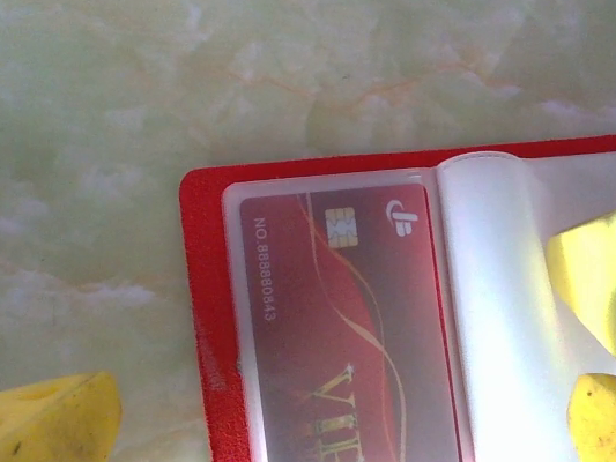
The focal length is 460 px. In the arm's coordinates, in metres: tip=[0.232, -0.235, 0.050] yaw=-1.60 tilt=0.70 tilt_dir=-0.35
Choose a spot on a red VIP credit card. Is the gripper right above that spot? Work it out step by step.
Red VIP credit card: at (338, 344)
Where the gripper would land: (316, 352)
Offset right in the picture ≈ 0.005 m
Offset up in the picture ≈ 0.002 m
Picture right, in the arm's axes = (cos(yaw), sin(yaw)) = (cos(-1.60), sin(-1.60)) = (-0.029, -1.000)
Picture up, in the arm's axes = (-sin(yaw), cos(yaw)) = (1.000, -0.029)
Move = offset right × picture right + offset up × picture up = 0.005 × (-0.029, -1.000) + 0.002 × (1.000, -0.029) = (0.002, -0.005) m
Target = tip + move = (0.232, -0.235) + (0.002, -0.005) = (0.234, -0.240) m
Distance to move = √(0.002² + (-0.005)²) = 0.005 m
Lined up (within 0.02 m)? 0.005 < 0.02, so yes
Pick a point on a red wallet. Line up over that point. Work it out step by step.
Red wallet: at (203, 332)
Where the gripper would land: (316, 352)
Offset right in the picture ≈ -0.030 m
Offset up in the picture ≈ 0.005 m
Picture right, in the arm's axes = (cos(yaw), sin(yaw)) = (cos(-1.60), sin(-1.60)) = (-0.029, -1.000)
Picture up, in the arm's axes = (-sin(yaw), cos(yaw)) = (1.000, -0.029)
Move = offset right × picture right + offset up × picture up = -0.030 × (-0.029, -1.000) + 0.005 × (1.000, -0.029) = (0.006, 0.030) m
Target = tip + move = (0.232, -0.235) + (0.006, 0.030) = (0.238, -0.205) m
Distance to move = √(0.006² + 0.030²) = 0.031 m
Lined up before the move (within 0.02 m)? 0.031 ≥ 0.02, so no
